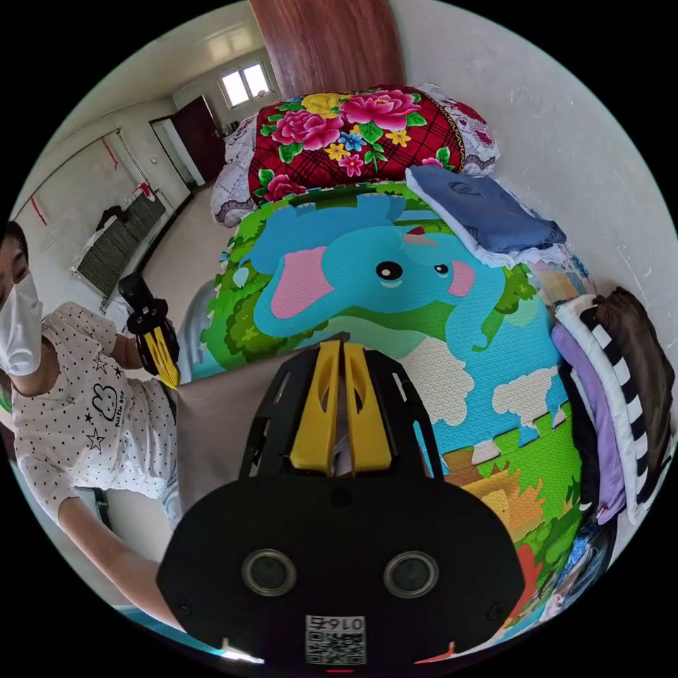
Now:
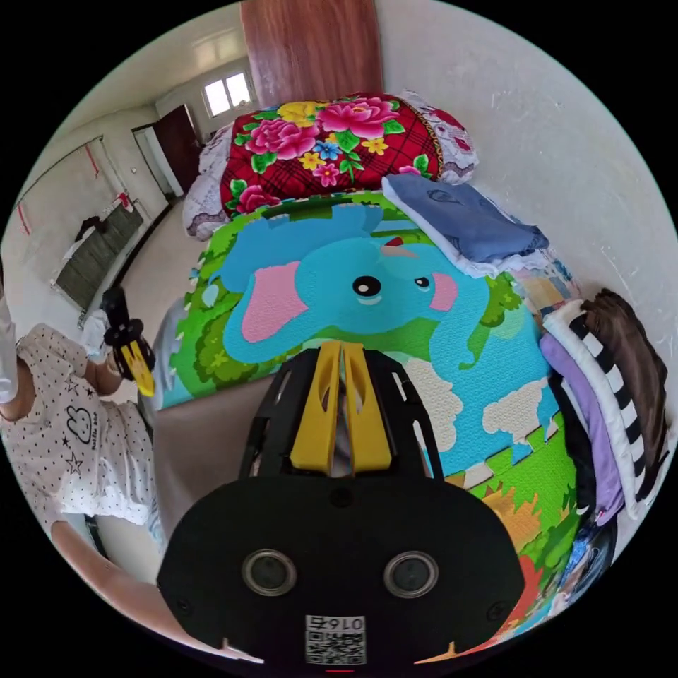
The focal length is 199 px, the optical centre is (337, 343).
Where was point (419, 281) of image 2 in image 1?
[439, 268]
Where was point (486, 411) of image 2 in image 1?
[497, 391]
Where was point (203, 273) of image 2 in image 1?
[233, 257]
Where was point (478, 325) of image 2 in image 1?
[493, 311]
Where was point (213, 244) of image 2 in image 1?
[242, 230]
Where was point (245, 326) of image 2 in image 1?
[274, 304]
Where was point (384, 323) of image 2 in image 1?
[404, 304]
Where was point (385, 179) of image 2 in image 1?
[408, 170]
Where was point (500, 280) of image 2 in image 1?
[516, 270]
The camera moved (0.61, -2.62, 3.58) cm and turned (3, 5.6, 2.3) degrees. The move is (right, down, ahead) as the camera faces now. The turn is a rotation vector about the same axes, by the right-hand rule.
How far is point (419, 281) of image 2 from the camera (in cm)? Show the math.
Same point in image 1: (439, 268)
Lens distortion: too large to triangulate
Estimated depth ≈ 44.1 cm
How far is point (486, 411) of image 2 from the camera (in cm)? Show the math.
Same point in image 1: (497, 391)
Lens distortion: too large to triangulate
Estimated depth ≈ 29.3 cm
